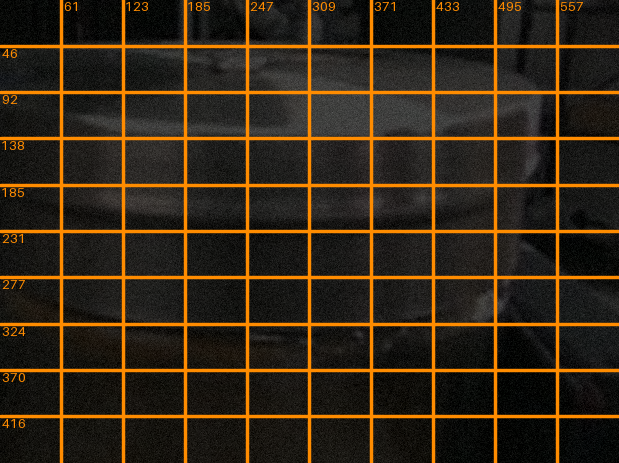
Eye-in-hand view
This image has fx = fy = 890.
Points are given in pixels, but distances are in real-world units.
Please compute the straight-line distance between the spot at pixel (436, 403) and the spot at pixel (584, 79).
3189mm
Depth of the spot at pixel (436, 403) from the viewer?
75mm
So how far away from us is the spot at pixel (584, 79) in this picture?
3108mm
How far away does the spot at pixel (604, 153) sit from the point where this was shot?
3094mm
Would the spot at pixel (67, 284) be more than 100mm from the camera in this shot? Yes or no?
No
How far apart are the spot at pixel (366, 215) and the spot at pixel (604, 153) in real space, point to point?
3173mm
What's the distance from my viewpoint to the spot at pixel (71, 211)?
62mm
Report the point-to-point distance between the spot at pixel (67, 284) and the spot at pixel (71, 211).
6mm
